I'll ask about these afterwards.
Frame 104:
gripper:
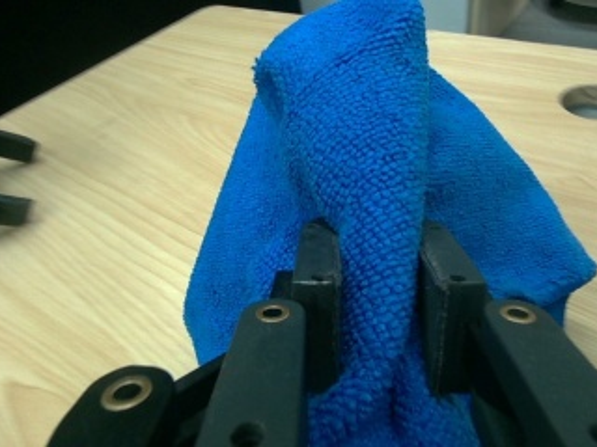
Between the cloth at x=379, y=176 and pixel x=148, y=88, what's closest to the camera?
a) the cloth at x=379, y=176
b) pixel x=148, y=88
a
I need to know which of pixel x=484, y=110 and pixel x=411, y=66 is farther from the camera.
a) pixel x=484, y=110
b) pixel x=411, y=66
a
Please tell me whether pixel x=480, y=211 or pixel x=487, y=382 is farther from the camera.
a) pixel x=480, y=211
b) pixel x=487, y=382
a
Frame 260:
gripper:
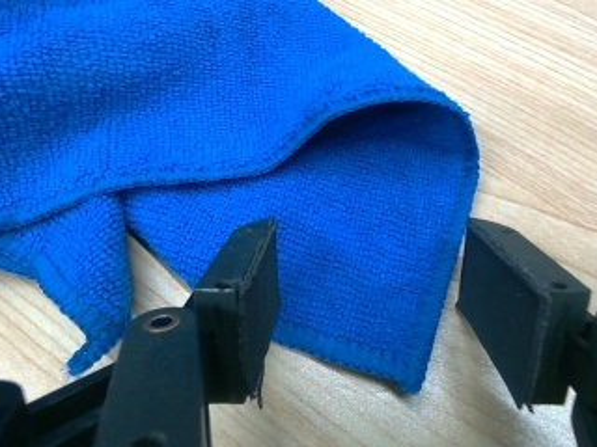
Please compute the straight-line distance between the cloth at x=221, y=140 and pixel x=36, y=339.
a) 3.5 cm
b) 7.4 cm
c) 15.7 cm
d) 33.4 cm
b
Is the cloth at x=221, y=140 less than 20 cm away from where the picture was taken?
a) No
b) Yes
b
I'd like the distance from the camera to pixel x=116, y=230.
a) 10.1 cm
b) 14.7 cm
a
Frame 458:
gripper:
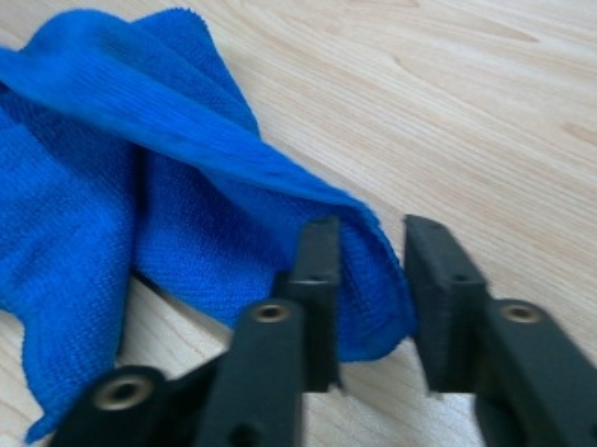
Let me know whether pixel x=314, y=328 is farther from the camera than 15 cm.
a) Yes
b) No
b
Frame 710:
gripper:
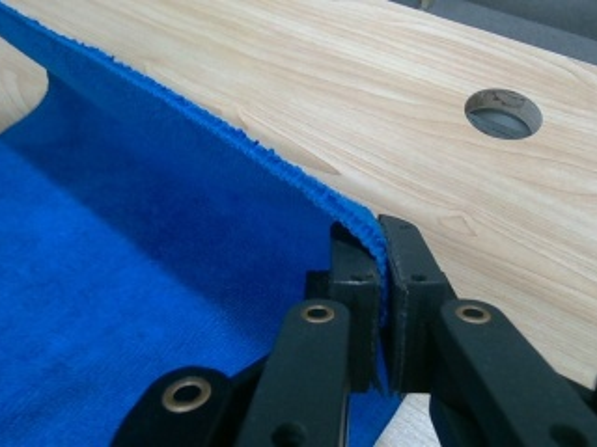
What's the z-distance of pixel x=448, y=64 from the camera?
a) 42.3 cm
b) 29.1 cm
b
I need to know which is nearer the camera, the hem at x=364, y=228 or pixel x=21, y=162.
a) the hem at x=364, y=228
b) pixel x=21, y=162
a
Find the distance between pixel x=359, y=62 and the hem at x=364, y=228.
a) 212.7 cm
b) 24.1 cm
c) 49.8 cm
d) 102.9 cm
b
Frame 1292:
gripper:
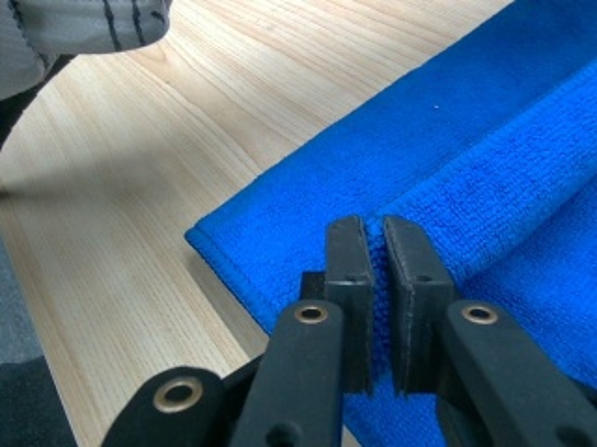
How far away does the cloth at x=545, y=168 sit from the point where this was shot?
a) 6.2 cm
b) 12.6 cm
b
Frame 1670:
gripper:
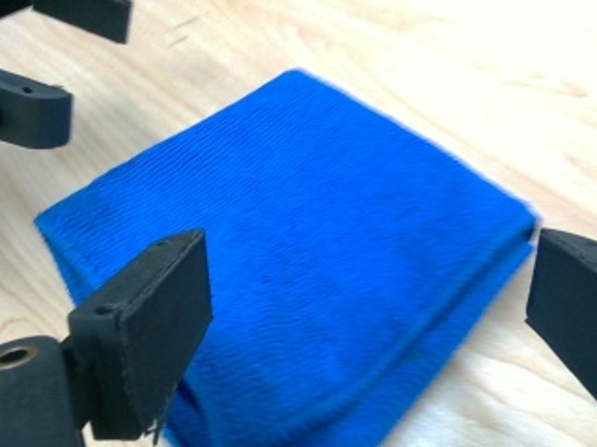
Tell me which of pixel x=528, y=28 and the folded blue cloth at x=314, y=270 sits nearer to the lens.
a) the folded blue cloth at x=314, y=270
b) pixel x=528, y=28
a
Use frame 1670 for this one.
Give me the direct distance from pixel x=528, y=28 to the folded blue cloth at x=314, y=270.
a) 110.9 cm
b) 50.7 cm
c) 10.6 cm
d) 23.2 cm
d
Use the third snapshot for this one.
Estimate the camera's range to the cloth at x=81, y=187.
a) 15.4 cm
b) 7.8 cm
a
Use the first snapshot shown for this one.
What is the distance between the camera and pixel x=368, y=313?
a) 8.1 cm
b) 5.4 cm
a
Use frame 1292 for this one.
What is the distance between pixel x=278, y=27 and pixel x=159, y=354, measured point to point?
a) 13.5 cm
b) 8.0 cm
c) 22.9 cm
c
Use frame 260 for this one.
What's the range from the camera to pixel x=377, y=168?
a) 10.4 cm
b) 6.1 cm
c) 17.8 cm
a
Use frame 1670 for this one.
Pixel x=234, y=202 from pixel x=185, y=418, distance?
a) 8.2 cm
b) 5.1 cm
a
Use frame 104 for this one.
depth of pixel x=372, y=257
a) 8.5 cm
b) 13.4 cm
a
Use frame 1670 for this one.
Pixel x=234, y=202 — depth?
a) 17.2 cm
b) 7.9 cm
a
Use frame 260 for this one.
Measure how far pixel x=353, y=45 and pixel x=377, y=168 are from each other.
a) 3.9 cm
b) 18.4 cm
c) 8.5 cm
a
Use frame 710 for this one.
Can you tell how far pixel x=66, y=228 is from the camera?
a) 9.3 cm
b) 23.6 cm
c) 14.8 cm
b
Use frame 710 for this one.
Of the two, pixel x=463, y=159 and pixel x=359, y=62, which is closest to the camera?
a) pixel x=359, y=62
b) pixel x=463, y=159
b
